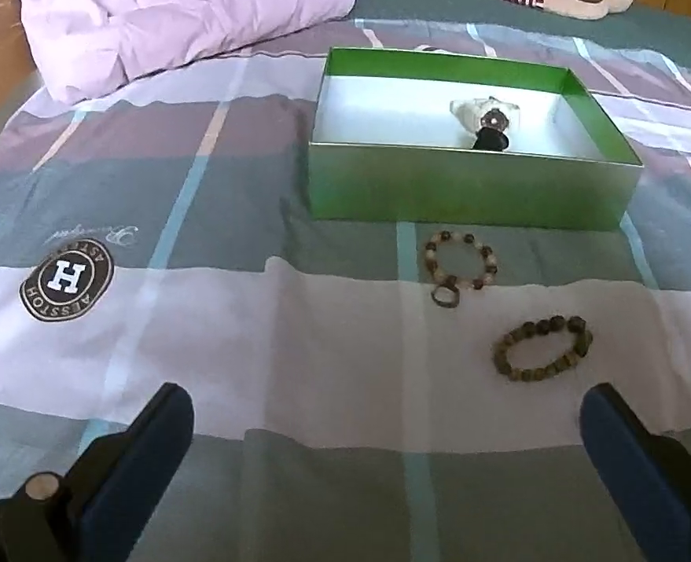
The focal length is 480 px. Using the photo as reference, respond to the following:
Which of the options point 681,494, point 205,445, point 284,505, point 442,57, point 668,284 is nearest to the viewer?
point 681,494

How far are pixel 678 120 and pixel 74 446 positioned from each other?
2.587 feet

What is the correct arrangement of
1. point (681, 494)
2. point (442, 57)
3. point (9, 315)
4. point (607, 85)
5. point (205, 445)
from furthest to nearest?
point (607, 85)
point (442, 57)
point (9, 315)
point (205, 445)
point (681, 494)

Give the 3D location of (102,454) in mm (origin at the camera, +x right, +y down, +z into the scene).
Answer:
(-47, 34, 80)

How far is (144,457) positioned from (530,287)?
307 mm

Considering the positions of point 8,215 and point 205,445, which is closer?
point 205,445

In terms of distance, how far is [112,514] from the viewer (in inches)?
2.84

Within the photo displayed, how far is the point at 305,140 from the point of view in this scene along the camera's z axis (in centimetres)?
46.6

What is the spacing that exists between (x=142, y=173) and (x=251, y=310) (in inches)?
8.34

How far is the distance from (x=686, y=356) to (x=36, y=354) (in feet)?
1.52

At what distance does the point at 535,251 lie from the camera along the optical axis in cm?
36.4

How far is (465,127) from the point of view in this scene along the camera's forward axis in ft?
1.61

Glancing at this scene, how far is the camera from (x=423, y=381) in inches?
11.23

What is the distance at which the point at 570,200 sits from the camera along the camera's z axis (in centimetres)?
35.8

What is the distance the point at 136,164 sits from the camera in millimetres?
440

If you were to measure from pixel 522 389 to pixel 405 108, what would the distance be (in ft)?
1.15

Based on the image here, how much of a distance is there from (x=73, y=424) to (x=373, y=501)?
0.18 metres

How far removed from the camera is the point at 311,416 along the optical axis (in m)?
0.27

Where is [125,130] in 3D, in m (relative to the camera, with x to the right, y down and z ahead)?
(-0.251, -0.164, 0.486)

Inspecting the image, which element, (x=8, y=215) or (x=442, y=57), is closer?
(x=8, y=215)

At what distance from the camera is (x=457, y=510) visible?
0.23 m

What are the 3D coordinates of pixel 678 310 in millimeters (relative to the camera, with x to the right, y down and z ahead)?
(262, 27, 317)

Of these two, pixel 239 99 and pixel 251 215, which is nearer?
pixel 251 215
